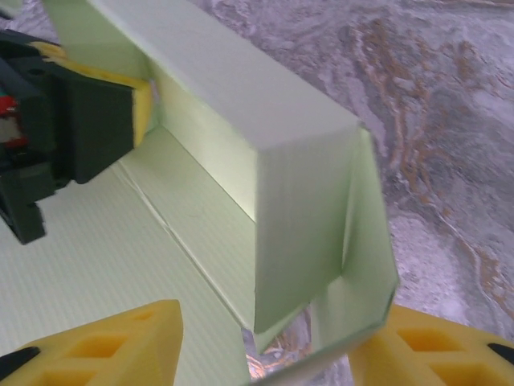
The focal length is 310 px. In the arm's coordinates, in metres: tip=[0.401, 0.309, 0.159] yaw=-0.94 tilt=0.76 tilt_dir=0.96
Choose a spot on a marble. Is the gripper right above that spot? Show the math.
Marble: pixel (422, 68)
Where the gripper would land: (319, 293)
Offset right in the image: about 0.088 m
Offset up in the image: about 0.159 m
Image right, in the arm's axes = (cos(yaw), sin(yaw)) = (cos(-0.94), sin(-0.94)) = (0.590, -0.808)
Image up, in the arm's axes = (-sin(yaw), cos(yaw)) = (0.808, 0.590)
Move = offset right * image right + offset up * image up = 0.088 * (0.590, -0.808) + 0.159 * (0.808, 0.590) = (0.180, 0.023) m
New position = tip + move = (0.401, 0.309) + (0.180, 0.023) = (0.581, 0.332) m
Length of the move = sqrt(0.180^2 + 0.023^2) = 0.181 m
Lined up (within 0.02 m)? 0.181 >= 0.02, so no
